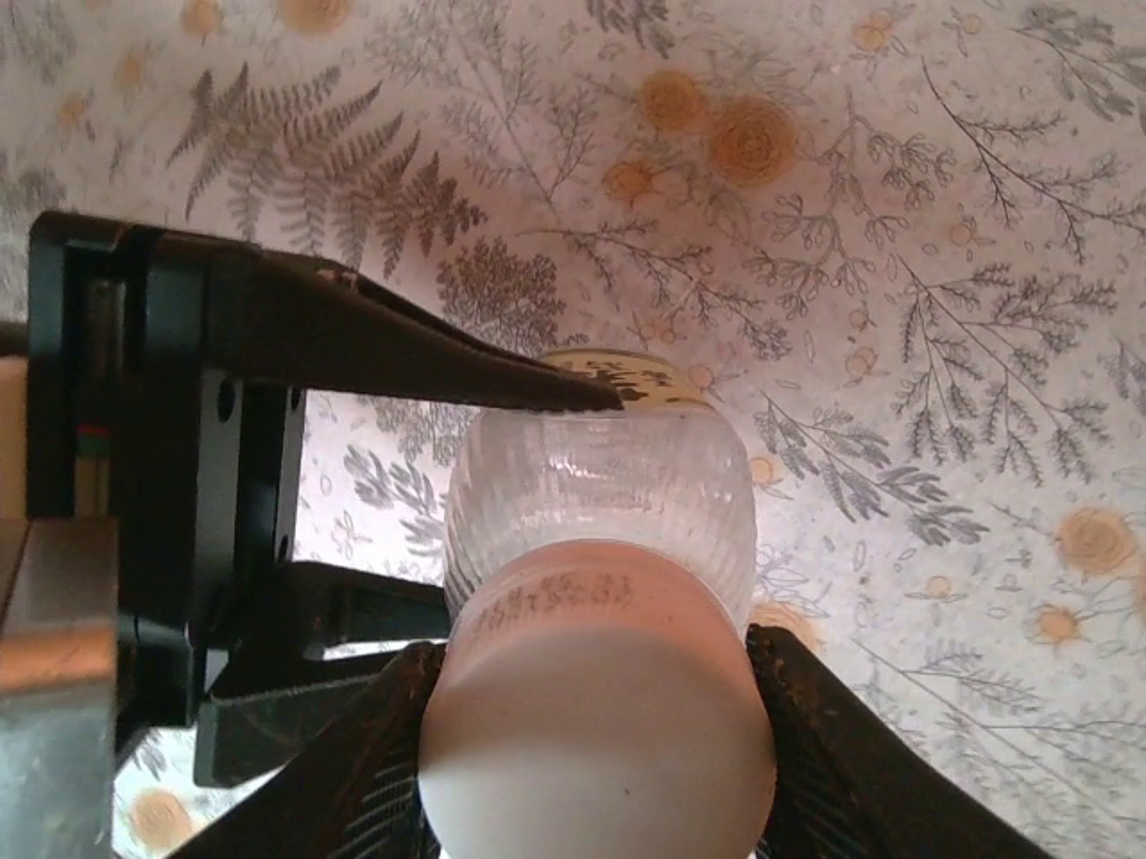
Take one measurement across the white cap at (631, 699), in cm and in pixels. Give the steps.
Physical size ≈ 3.5 cm
Edge pixels: (432, 699), (760, 699)
Size in pixels = 760 − 432 = 328 px
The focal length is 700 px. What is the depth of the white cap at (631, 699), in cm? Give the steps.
Depth = focal length × physical size ÷ size in pixels = 700 × 3.5 ÷ 328 = 7.5 cm
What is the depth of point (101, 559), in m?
0.079
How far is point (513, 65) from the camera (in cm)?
31.3
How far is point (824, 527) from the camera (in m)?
0.296
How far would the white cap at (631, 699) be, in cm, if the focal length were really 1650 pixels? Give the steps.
Depth = focal length × physical size ÷ size in pixels = 1650 × 3.5 ÷ 328 = 17.6 cm
